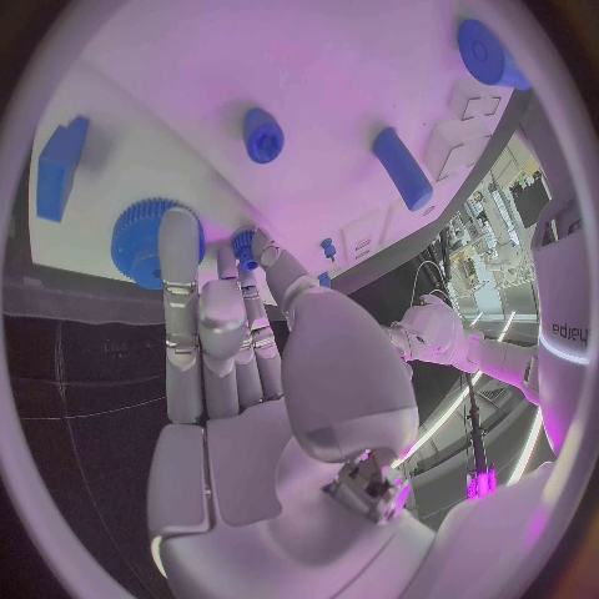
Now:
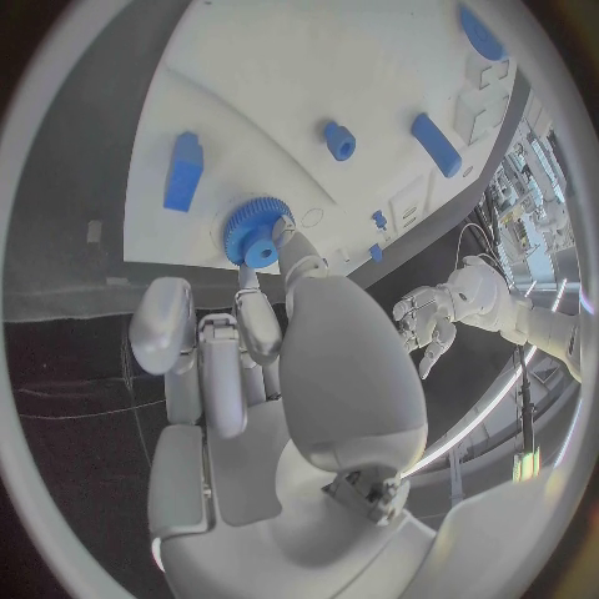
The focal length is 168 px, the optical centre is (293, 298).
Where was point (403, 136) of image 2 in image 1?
[362, 154]
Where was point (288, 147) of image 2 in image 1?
[193, 141]
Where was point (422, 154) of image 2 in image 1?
[383, 182]
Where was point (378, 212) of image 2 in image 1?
[328, 240]
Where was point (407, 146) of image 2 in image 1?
[366, 166]
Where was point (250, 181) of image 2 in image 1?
[155, 184]
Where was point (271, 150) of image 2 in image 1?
[179, 145]
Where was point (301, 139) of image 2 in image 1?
[210, 129]
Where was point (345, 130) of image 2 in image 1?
[269, 119]
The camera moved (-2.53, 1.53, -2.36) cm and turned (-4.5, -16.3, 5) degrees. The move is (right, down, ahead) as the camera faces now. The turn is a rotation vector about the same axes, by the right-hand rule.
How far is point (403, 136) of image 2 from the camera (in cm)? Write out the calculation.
Match in image 1: (362, 154)
Lens distortion: too large to triangulate
Estimated depth ≈ 8.3 cm
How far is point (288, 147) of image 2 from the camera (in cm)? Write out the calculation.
Match in image 1: (193, 141)
Lens distortion: too large to triangulate
Estimated depth ≈ 7.5 cm
